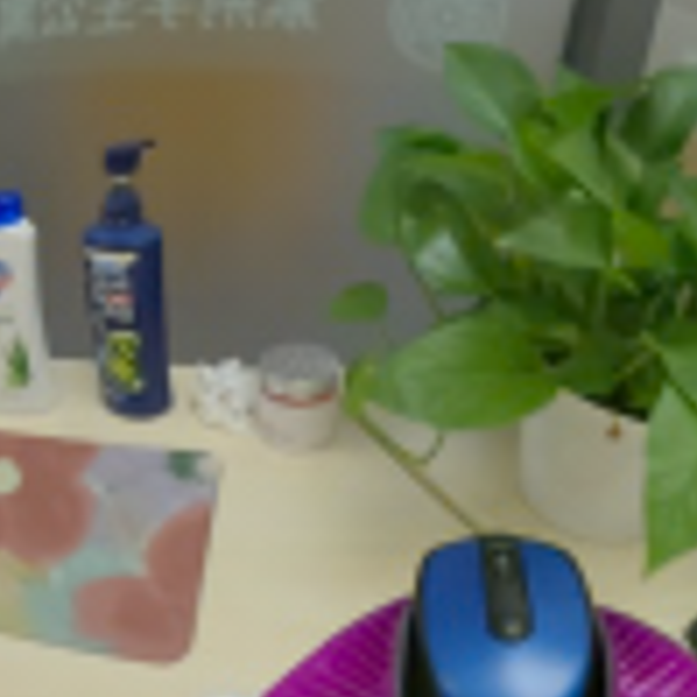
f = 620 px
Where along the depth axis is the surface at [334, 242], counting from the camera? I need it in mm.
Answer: 684 millimetres.
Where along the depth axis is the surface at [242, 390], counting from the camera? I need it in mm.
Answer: 558 millimetres.
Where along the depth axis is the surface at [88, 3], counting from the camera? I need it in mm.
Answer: 538 millimetres.
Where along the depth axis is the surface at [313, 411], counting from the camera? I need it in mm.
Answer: 507 millimetres.
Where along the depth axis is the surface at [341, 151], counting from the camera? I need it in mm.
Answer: 634 millimetres.
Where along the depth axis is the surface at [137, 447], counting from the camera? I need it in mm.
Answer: 511 millimetres.
